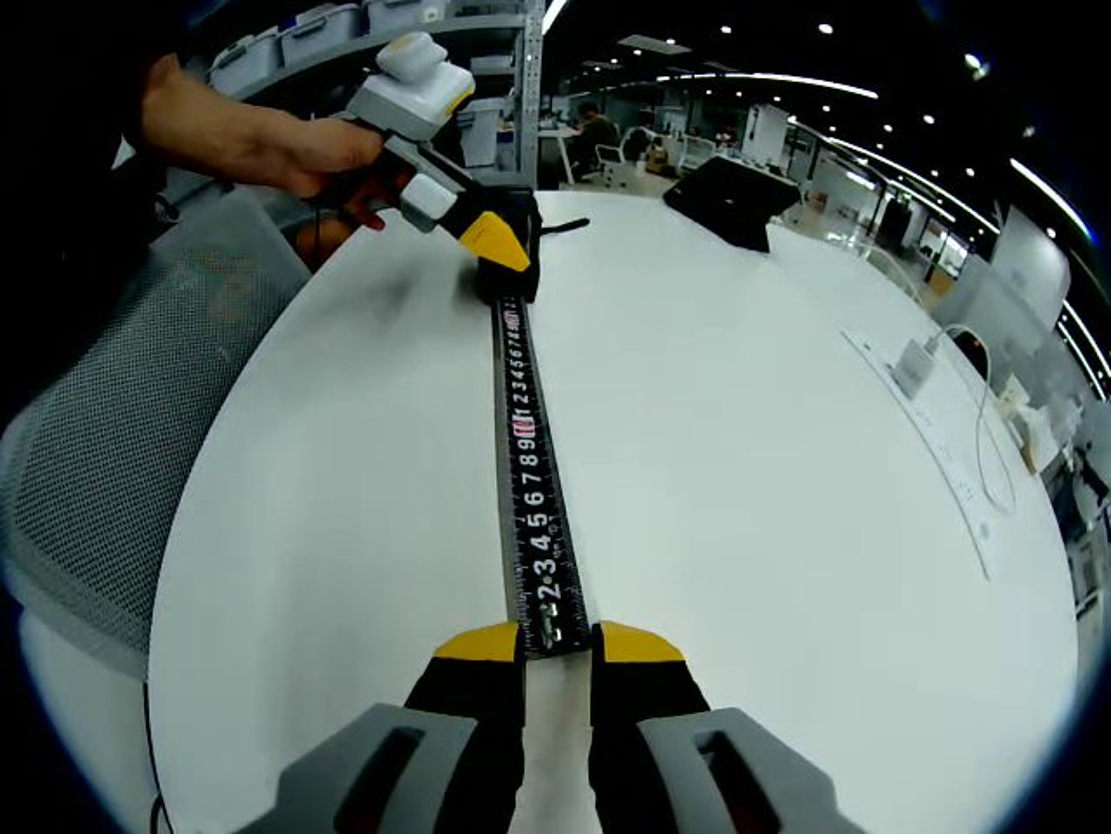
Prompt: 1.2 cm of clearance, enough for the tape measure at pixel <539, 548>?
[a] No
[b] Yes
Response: [a]

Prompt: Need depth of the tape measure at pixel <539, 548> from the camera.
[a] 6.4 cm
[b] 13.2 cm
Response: [b]

